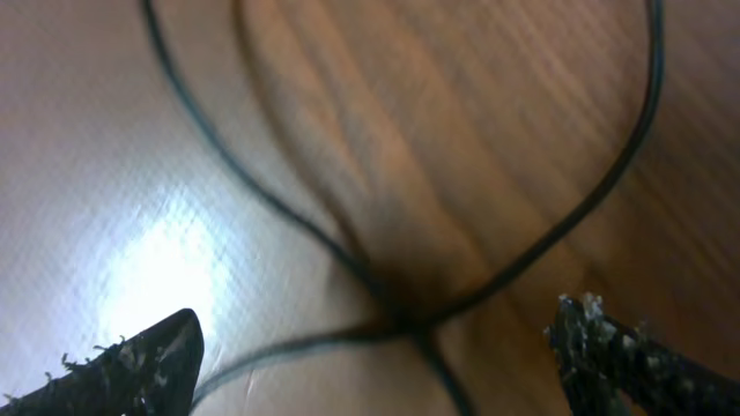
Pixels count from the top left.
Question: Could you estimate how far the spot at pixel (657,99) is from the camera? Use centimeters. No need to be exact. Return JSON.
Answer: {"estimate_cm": 14}

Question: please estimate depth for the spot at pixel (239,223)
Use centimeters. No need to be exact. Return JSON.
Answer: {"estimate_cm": 15}

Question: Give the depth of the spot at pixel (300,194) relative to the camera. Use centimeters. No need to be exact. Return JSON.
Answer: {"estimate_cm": 15}

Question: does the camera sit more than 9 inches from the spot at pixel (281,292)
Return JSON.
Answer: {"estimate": false}

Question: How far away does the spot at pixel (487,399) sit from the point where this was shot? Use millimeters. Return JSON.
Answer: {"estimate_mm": 143}

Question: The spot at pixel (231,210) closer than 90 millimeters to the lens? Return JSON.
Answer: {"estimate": false}

